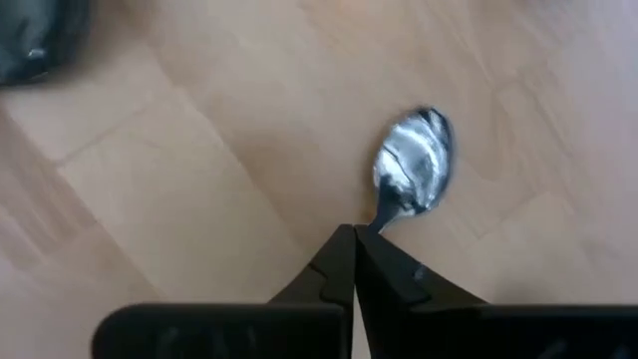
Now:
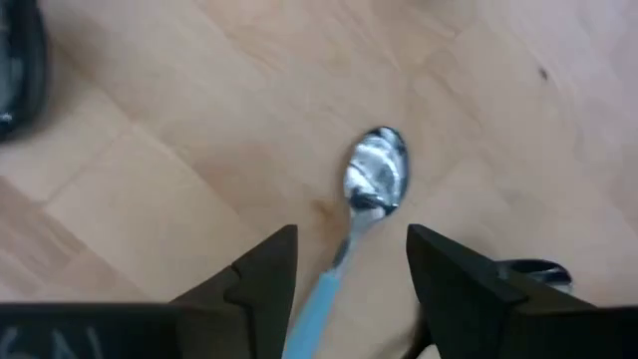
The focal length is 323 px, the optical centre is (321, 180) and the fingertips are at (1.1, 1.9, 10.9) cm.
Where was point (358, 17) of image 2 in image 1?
[453, 14]
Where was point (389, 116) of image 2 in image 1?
[464, 127]
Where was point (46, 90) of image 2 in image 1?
[85, 28]
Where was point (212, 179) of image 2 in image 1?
[251, 165]
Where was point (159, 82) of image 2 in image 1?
[213, 45]
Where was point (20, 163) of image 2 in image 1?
[40, 111]
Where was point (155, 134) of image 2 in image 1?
[197, 105]
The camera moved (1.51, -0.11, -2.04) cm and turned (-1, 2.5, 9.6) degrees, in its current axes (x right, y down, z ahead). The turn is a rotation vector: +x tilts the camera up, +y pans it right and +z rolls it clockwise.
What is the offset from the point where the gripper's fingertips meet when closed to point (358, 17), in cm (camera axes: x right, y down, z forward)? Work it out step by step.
Same point in image 1: (453, 14)
Lens distortion: small
Without the rotation = (453, 14) rotated by (1, -2.5, -9.6) degrees = (408, -9)
Shift in x = 408 - 358 = 50 px
Pixels from centre = 408 - 321 = 87 px
Depth = (focal length * move right - pixels from centre * move ahead) / shift = (323 * 1.51 - 87 * (-2.04)) / 50 = (487.73 - (-177.48)) / 50 = 665.21 / 50 = 13.3 cm
Right of the camera = (x - centre x) * depth / focal length = (358 - 321) * 13.3 / 323 = 1.5 cm
Down from the camera = (y - centre y) * depth / focal length = (17 - 180) * 13.3 / 323 = -6.7 cm
Offset = (right, down, depth) - fingertips = (1.5, -6.7, 13.3) - (1.1, 1.9, 10.9) = (0.4, -8.6, 2.4) cm
Would the fingertips close on that exact spot? no
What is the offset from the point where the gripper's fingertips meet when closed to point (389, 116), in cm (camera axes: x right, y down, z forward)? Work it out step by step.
Same point in image 1: (464, 127)
Lens distortion: small
Without the rotation = (464, 127) rotated by (1, -2.5, -9.6) degrees = (437, 101)
Shift in x = 437 - 389 = 48 px
Pixels from centre = 437 - 321 = 116 px
Depth = (focal length * move right - pixels from centre * move ahead) / shift = (323 * 1.51 - 116 * (-2.04)) / 48 = (487.73 - (-236.64)) / 48 = 724.37 / 48 = 15.1 cm
Right of the camera = (x - centre x) * depth / focal length = (389 - 321) * 15.1 / 323 = 3.2 cm
Down from the camera = (y - centre y) * depth / focal length = (116 - 180) * 15.1 / 323 = -3.0 cm
Offset = (right, down, depth) - fingertips = (3.2, -3.0, 15.1) - (1.1, 1.9, 10.9) = (2.1, -4.9, 4.2) cm
Would the fingertips close on that exact spot? no
